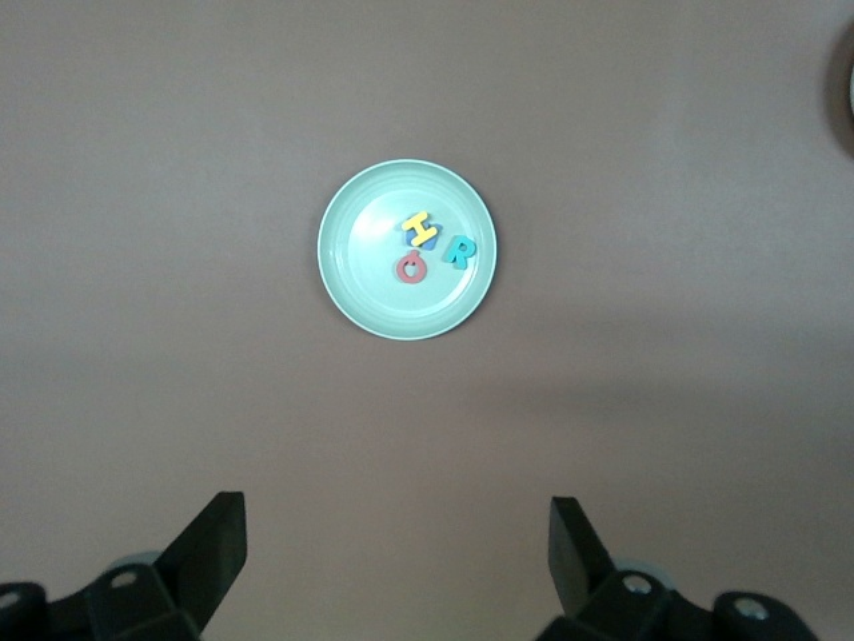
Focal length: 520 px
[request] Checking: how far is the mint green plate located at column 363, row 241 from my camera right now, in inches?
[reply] About 23.4 inches.
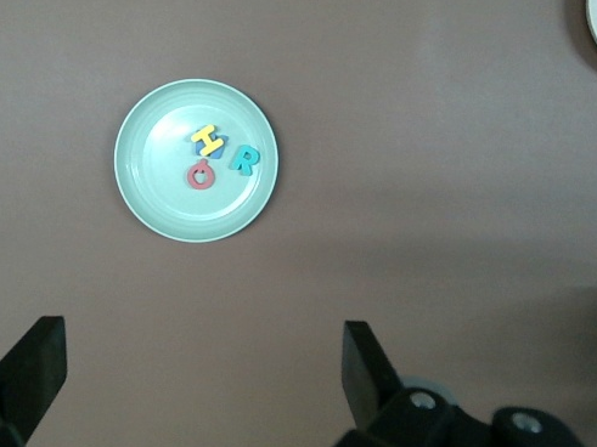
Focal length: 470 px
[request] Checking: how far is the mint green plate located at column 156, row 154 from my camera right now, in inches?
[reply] About 23.4 inches.
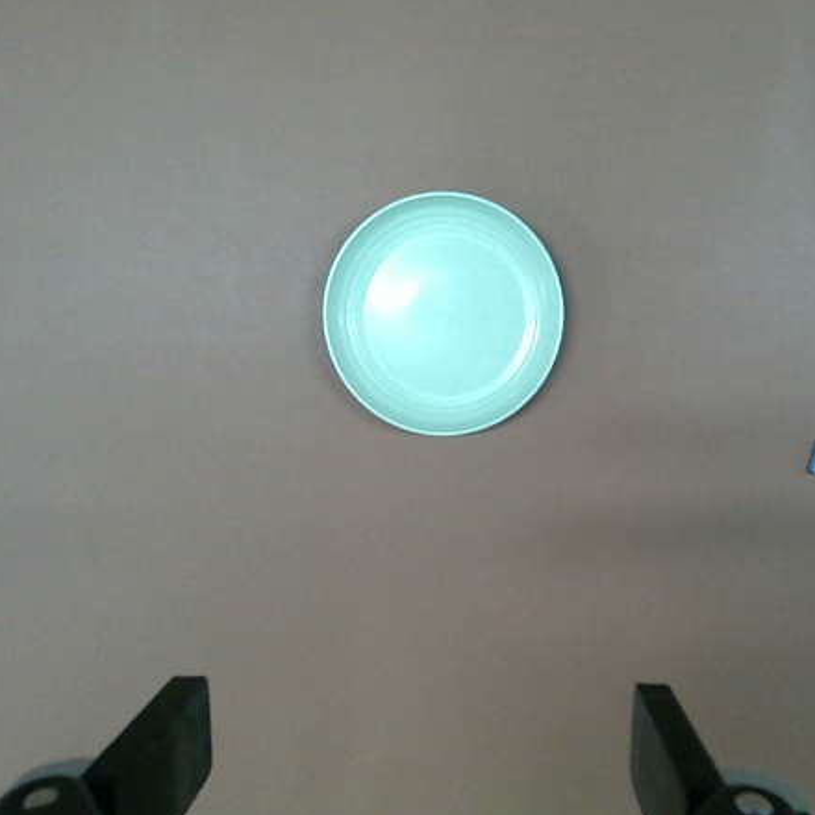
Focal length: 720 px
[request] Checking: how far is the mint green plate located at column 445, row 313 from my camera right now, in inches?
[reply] About 24.2 inches.
